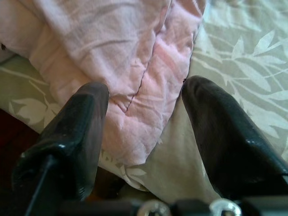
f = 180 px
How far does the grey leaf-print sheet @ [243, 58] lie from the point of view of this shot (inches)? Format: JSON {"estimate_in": 7.8}
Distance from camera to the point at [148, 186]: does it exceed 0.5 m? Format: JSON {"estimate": false}
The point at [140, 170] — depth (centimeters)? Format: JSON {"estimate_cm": 20.5}
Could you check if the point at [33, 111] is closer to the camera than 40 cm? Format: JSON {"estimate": true}
